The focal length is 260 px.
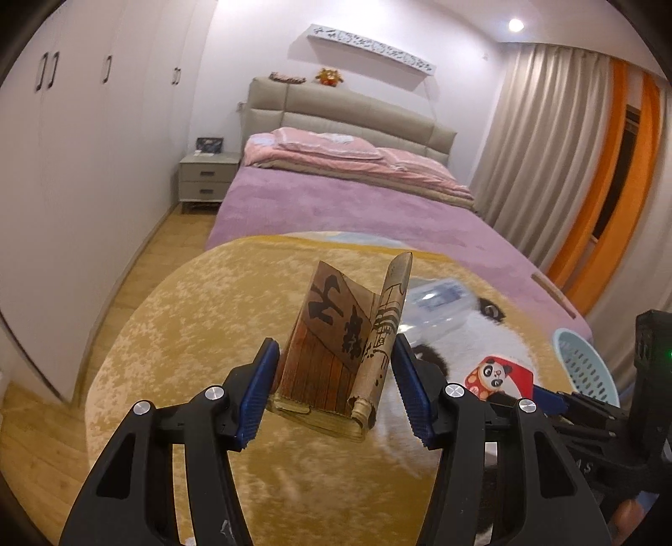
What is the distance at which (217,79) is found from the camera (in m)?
1.544

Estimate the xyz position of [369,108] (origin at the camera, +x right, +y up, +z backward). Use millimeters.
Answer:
(285, 1438, -1837)

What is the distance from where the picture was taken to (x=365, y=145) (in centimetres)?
162.5

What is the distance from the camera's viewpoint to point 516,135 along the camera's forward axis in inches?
71.03

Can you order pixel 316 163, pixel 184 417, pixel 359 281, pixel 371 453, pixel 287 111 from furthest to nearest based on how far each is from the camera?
pixel 287 111
pixel 316 163
pixel 359 281
pixel 371 453
pixel 184 417

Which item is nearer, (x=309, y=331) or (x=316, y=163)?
(x=309, y=331)

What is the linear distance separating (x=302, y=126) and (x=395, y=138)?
838 millimetres

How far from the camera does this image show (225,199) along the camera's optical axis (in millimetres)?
967

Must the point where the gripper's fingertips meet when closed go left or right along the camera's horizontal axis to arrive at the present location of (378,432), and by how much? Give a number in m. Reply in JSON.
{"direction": "right", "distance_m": 0.035}

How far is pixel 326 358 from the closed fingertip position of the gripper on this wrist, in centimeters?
1.9

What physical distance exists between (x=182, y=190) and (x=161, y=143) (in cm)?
50.5

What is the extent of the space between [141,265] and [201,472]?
1673 mm

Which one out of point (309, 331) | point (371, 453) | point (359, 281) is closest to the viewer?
point (309, 331)

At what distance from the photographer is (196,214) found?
185.1 cm

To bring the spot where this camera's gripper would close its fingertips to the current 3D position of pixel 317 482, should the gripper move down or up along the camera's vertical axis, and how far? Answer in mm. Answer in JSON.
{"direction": "down", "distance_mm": 111}

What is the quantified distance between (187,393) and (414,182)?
1830 mm

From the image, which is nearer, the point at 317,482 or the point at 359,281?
the point at 317,482

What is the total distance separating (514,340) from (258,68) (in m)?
2.425

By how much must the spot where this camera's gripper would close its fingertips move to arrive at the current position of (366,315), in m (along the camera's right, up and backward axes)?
(0.016, 0.015, -0.005)

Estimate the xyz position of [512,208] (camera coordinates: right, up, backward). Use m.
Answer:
(1.668, 0.656, -1.977)

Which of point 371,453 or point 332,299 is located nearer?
point 332,299

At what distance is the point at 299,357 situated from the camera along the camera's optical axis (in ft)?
0.346

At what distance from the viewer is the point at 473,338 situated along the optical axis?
29.8 centimetres

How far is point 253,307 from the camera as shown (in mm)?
262

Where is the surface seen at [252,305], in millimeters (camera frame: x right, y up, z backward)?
(-89, -28, -264)

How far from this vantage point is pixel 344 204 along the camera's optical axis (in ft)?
3.780

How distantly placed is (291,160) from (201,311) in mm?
1375
